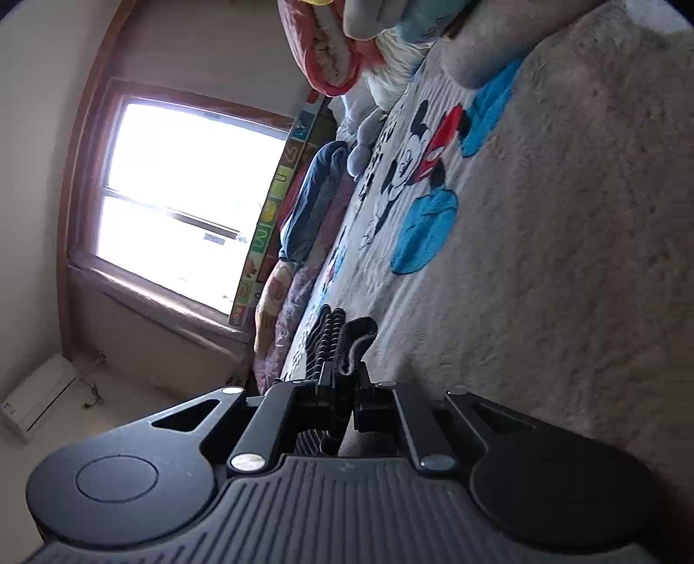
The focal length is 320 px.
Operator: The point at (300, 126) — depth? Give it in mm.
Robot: 1520 mm.
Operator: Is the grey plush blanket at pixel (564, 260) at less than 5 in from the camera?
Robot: yes
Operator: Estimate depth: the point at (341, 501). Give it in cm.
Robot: Roughly 4.4 cm from the viewpoint.
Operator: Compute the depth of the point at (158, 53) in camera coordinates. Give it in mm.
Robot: The camera is 1319 mm from the point at (158, 53).
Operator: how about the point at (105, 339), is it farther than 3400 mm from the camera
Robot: no
